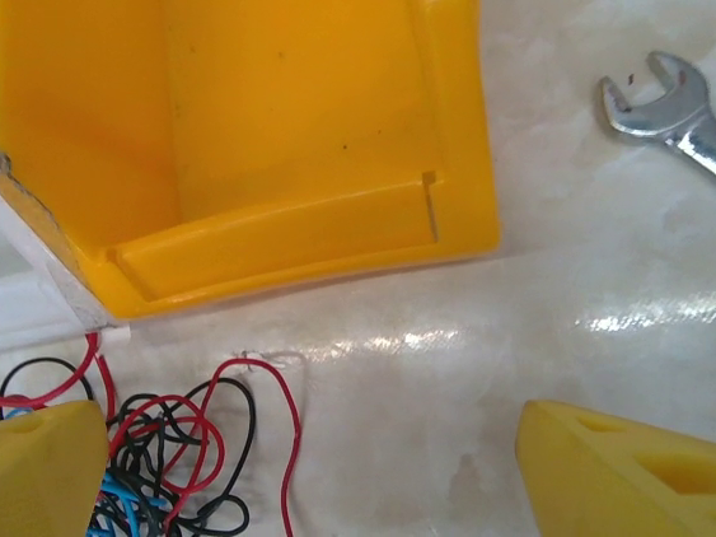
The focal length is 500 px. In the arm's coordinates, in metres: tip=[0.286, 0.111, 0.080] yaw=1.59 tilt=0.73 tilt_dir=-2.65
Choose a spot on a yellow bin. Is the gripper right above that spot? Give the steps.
Yellow bin: at (285, 117)
Where the gripper would land: (395, 387)
Error right in the image: about -0.036 m
Error up in the image: about 0.094 m
Image right, in the arm's axes = (cos(yaw), sin(yaw)) = (cos(1.59), sin(1.59)) = (-0.019, 1.000)
Image up, in the arm's axes = (-sin(yaw), cos(yaw)) = (-1.000, -0.019)
Move = error right * image right + error up * image up = -0.036 * (-0.019, 1.000) + 0.094 * (-1.000, -0.019) = (-0.093, -0.038) m
Goal = tip + move = (0.286, 0.111) + (-0.093, -0.038) = (0.193, 0.073) m
Length of the move = sqrt((-0.093)^2 + (-0.038)^2) = 0.100 m
Lined up (within 0.02 m)? 0.100 >= 0.02, so no
